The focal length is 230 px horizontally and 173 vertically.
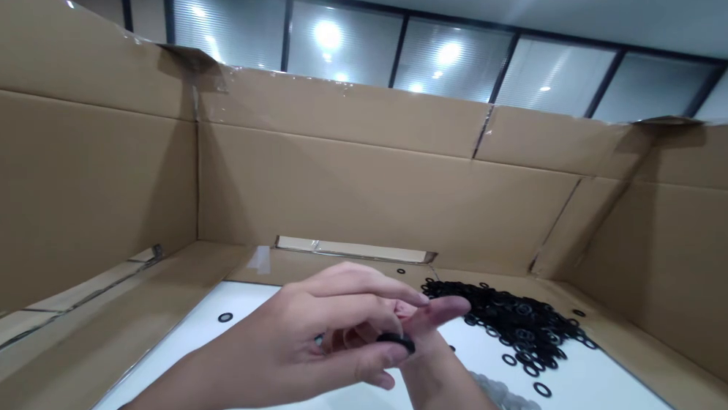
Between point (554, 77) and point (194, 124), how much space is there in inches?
156.49

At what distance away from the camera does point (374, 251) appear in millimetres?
786

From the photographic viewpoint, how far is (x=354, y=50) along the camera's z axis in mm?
2227

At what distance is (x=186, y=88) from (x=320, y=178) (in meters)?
0.412

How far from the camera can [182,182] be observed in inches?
23.83

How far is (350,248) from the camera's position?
0.786 meters

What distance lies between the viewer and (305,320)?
128 mm

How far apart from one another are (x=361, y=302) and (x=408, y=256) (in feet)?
2.233

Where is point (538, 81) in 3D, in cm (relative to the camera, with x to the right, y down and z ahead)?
(233.8, -220.0, 303.9)

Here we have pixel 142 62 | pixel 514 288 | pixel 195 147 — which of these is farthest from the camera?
pixel 514 288

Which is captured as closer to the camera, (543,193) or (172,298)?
(172,298)

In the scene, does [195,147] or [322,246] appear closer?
[195,147]

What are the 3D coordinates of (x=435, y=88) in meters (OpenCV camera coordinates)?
(0.820, -1.783, 2.608)

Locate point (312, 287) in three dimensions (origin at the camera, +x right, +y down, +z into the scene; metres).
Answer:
(-0.033, 0.070, 0.150)

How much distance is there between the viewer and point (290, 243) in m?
0.753

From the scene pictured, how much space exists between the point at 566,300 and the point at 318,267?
2.349 feet

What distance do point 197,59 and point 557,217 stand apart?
3.563ft

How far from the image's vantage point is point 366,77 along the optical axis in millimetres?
2307

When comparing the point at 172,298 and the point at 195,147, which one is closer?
the point at 172,298

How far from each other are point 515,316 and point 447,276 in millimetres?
201

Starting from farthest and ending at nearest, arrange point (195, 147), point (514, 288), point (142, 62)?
point (514, 288) → point (195, 147) → point (142, 62)

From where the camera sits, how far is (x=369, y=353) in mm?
134

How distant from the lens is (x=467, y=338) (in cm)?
48.8
